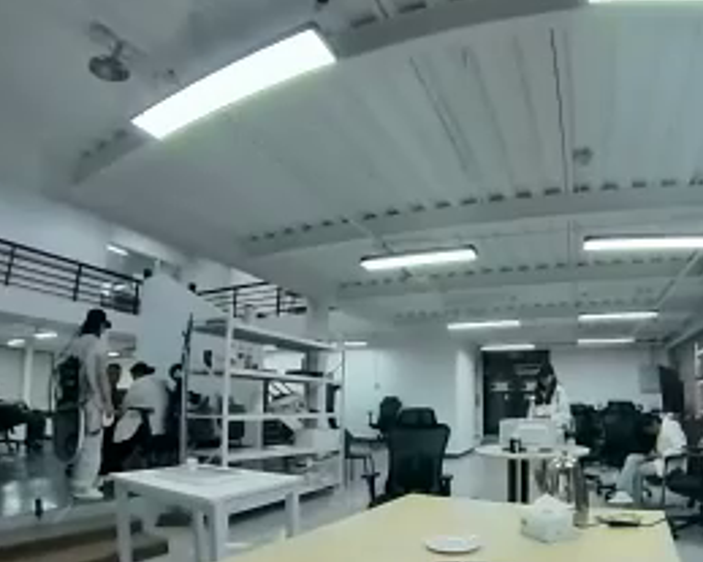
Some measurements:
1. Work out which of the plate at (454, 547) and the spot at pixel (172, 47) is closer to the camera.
The plate at (454, 547)
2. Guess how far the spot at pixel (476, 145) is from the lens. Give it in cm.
About 270.6 centimeters
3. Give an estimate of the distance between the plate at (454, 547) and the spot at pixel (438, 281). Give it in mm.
About 4445 millimeters
